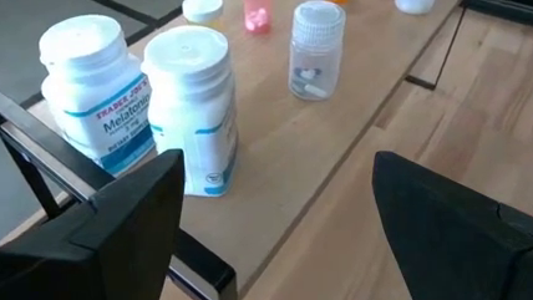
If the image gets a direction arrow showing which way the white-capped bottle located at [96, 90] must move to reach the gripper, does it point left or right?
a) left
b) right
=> b)
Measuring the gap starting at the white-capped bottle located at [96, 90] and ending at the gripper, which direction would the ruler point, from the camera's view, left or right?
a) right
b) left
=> a)
